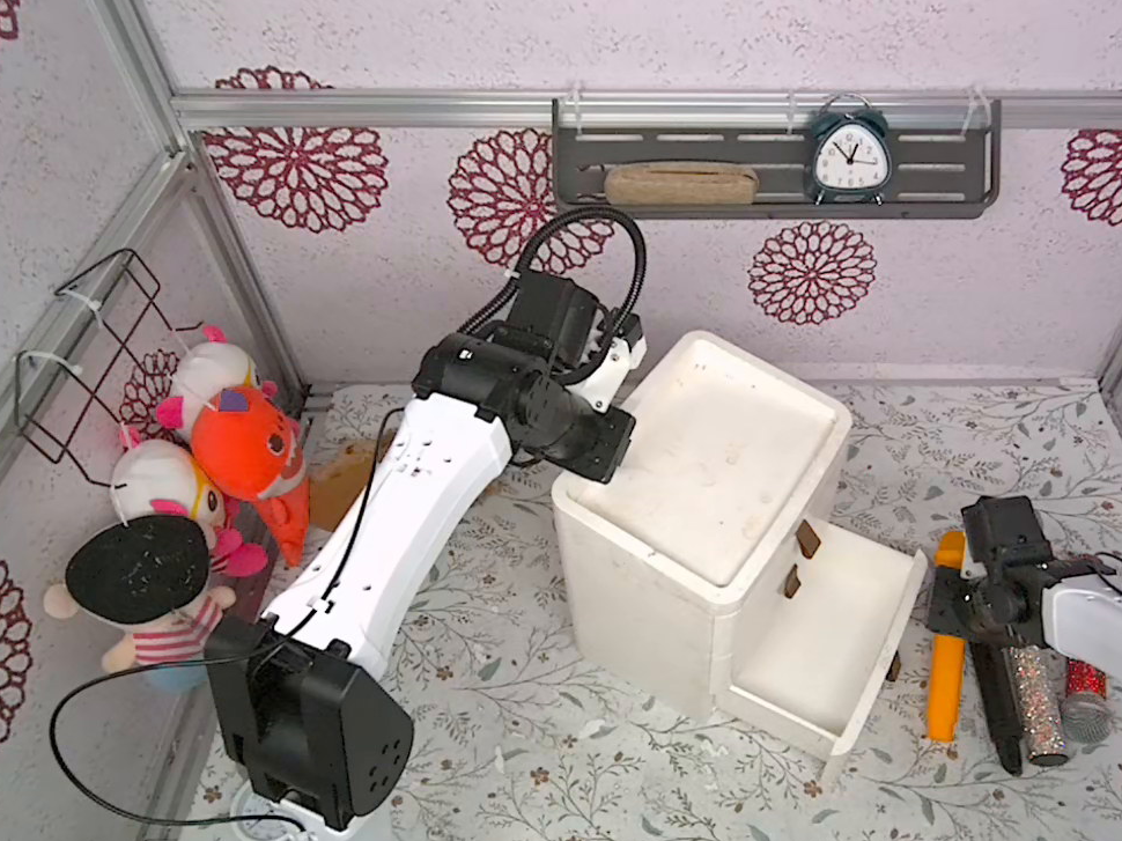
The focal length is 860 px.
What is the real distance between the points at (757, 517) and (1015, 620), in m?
0.235
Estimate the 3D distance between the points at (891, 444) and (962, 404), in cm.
13.6
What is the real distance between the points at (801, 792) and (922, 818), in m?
0.122
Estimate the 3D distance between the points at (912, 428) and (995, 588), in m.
0.505
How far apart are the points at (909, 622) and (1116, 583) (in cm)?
28.9
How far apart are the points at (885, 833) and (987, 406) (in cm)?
62.8
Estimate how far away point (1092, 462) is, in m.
1.159
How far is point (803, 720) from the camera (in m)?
0.844
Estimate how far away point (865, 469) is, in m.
1.147
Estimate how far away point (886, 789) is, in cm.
87.6
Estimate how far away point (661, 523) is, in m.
0.802
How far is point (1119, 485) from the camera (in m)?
1.134
